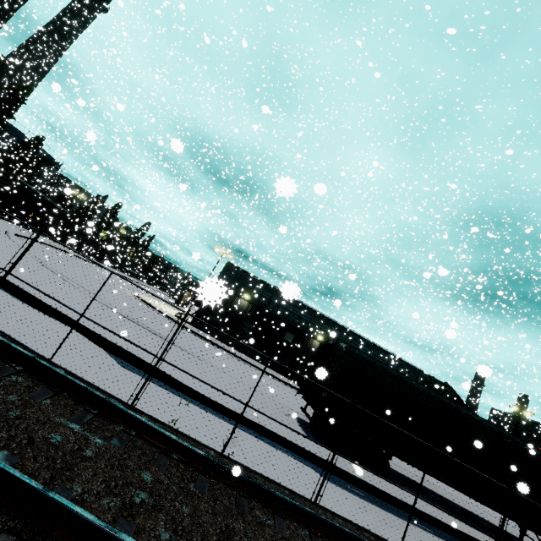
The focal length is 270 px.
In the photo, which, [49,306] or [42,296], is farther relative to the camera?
[42,296]

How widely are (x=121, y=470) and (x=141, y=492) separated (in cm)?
40

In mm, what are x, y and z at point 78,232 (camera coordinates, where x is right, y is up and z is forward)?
(-33281, 6510, 46812)

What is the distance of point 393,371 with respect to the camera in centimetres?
1066

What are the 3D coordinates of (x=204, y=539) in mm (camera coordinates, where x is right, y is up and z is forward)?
(-749, -3040, 3055)

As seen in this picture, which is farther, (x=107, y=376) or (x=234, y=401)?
(x=234, y=401)

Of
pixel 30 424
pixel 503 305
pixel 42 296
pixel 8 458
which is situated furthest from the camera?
pixel 503 305

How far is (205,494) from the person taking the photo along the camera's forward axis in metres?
3.80

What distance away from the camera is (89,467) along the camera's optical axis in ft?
10.4

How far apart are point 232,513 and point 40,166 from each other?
2512 inches

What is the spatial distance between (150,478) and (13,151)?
62.9 metres

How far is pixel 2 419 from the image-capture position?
3.19 m

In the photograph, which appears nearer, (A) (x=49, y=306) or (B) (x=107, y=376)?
(B) (x=107, y=376)

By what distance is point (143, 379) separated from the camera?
713 cm

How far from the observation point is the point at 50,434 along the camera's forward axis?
335 centimetres

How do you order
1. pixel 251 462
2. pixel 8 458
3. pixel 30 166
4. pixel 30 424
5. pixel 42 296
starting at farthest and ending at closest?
pixel 30 166
pixel 42 296
pixel 251 462
pixel 30 424
pixel 8 458

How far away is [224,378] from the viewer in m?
11.9

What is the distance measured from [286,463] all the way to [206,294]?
7.14 m

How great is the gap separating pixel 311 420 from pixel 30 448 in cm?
956

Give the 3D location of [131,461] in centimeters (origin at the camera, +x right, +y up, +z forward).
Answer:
(-188, -258, 365)

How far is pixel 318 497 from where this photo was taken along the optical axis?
545 centimetres

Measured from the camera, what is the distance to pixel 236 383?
12219 mm

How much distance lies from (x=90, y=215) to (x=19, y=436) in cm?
7466
